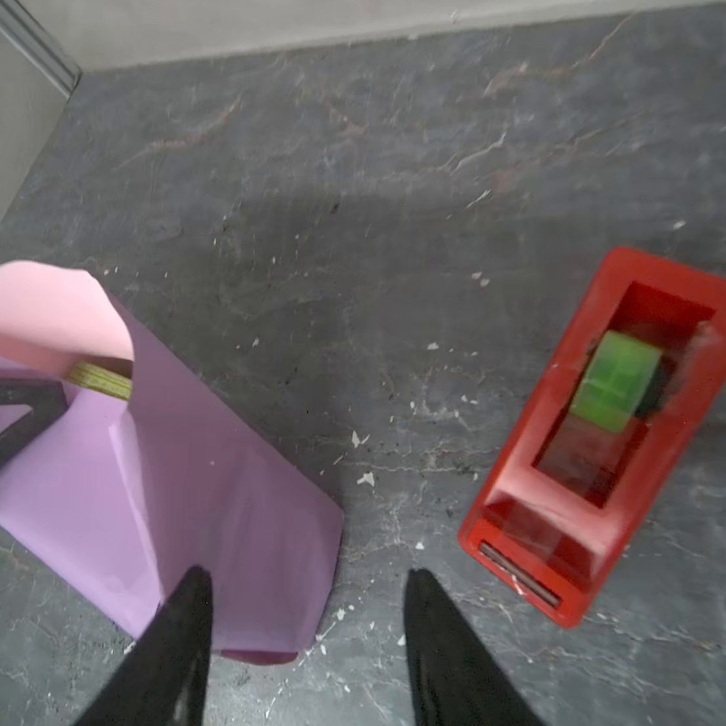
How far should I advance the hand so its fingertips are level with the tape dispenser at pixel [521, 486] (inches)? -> 3.4 inches more.
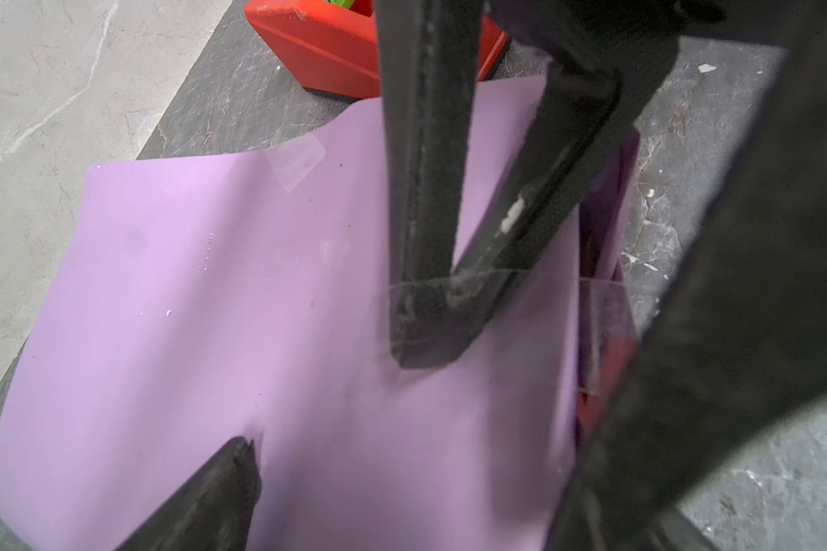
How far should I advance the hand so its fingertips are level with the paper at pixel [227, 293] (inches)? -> 1.8 inches more.
